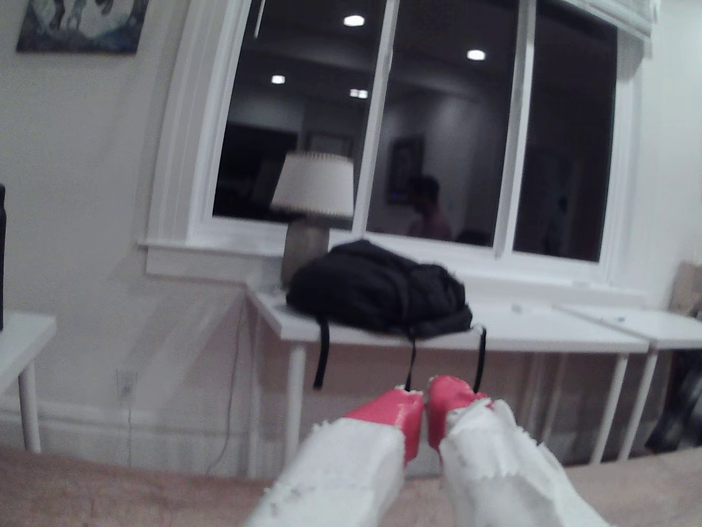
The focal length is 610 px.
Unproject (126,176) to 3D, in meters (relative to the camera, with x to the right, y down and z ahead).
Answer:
(-0.690, -0.269, 1.718)

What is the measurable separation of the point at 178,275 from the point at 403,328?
0.869 m

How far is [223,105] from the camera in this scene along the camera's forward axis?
5.787ft

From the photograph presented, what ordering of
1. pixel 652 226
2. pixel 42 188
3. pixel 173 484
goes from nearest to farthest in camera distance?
pixel 173 484 → pixel 42 188 → pixel 652 226

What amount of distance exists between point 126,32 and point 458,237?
4.430 ft

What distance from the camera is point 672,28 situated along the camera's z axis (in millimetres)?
2227

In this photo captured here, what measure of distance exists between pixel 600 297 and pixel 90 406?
189.9 cm

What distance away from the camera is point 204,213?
180.9 centimetres

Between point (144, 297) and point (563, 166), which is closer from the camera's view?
point (144, 297)

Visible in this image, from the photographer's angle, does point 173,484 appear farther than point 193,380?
No

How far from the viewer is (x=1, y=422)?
161.7 centimetres

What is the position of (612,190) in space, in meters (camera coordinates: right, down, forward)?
(1.046, -0.299, 2.211)

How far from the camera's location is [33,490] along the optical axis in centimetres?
42.4

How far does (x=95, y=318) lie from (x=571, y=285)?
5.539 feet

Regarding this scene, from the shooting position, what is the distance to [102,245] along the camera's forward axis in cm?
171.9

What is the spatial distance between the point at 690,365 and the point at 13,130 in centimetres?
249.1

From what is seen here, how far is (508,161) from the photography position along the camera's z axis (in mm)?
2113

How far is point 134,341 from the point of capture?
177.4cm

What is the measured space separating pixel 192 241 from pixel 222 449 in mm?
679

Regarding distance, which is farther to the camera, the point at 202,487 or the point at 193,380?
the point at 193,380

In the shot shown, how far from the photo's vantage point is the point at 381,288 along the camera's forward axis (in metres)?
1.164

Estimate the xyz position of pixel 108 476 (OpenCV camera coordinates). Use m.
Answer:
(-0.231, 0.199, 0.492)

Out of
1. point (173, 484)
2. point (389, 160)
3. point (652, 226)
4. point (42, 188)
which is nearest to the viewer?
point (173, 484)
